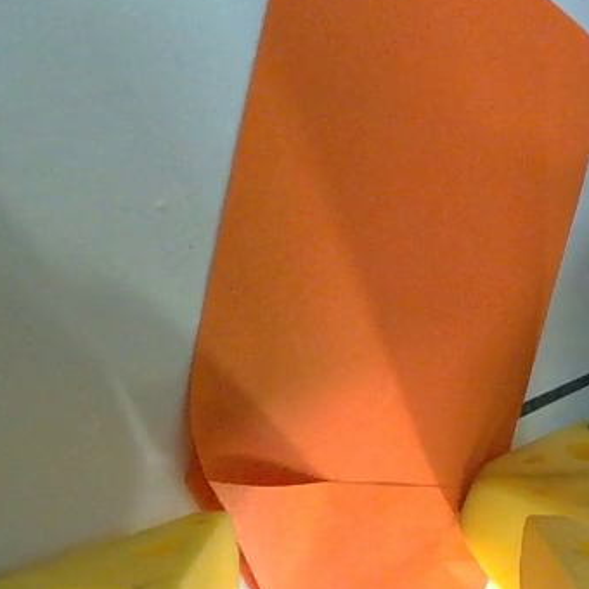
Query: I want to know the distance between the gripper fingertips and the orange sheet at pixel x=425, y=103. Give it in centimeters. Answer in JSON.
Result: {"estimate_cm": 7.1}
